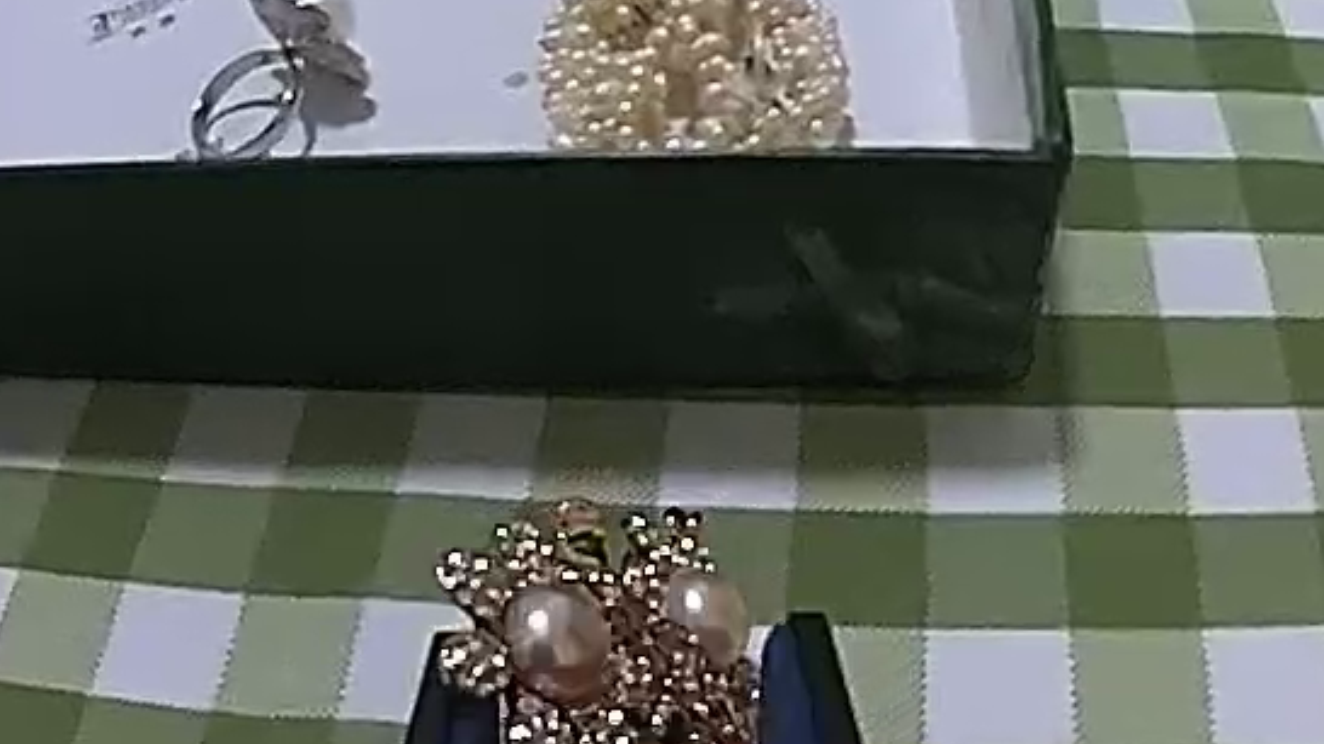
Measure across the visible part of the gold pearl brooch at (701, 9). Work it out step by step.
Real size ≈ 3.7 cm
Opposite edges: (552, 14), (821, 6)
Size in the image = √((821 − 552)² + (14 − 6)²) = 269 px
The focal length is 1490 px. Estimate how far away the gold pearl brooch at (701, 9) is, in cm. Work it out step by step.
Depth = focal length × real size ÷ size in the image = 1490 × 3.7 ÷ 269 = 20.5 cm
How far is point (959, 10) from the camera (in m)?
0.204
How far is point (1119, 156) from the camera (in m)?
0.188
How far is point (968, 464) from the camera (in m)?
0.156
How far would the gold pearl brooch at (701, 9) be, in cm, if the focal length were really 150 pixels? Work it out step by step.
Depth = focal length × real size ÷ size in the image = 150 × 3.7 ÷ 269 = 2.1 cm
